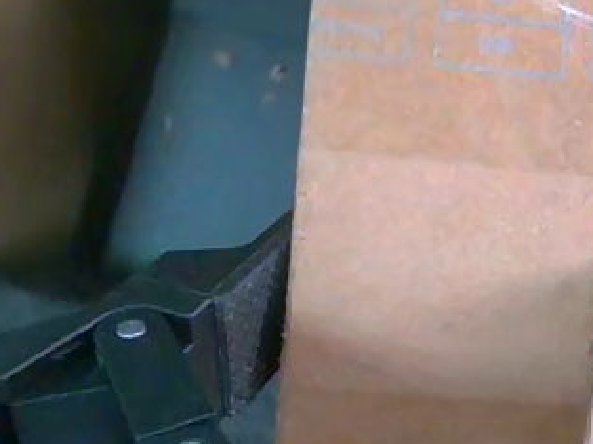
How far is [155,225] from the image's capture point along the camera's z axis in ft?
1.745

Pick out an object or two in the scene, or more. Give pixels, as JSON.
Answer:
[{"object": "box", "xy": [475, 105]}]

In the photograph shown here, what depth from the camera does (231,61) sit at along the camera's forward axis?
52.1 cm

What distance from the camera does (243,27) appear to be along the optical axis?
51.8 centimetres

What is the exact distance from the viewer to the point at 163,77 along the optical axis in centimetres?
52.5
